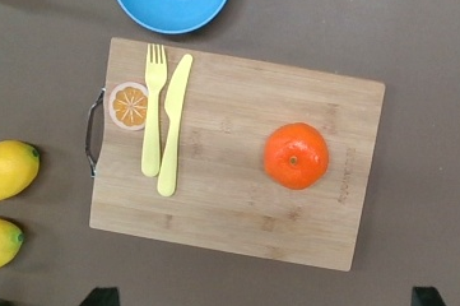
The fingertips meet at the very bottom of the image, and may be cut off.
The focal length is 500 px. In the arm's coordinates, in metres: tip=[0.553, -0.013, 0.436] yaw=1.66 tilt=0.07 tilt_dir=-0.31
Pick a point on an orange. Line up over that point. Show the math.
Orange: pixel (296, 156)
Where the gripper would land: (299, 108)
Gap right in the picture ~ -0.003 m
Gap up in the picture ~ -0.044 m
Picture right, in the arm's axes = (cos(yaw), sin(yaw)) = (cos(1.66), sin(1.66)) = (-0.089, 0.996)
Picture up, in the arm's axes = (-sin(yaw), cos(yaw)) = (-0.996, -0.089)
Move = gap right * picture right + gap up * picture up = -0.003 * (-0.089, 0.996) + (-0.044) * (-0.996, -0.089) = (0.044, 0.001) m
New position = tip + move = (0.553, -0.013) + (0.044, 0.001) = (0.597, -0.012) m
Length of the move = sqrt(0.044**2 + 0.001**2) = 0.044 m
Already lined up (within 0.02 m)? 0.044 >= 0.02, so no
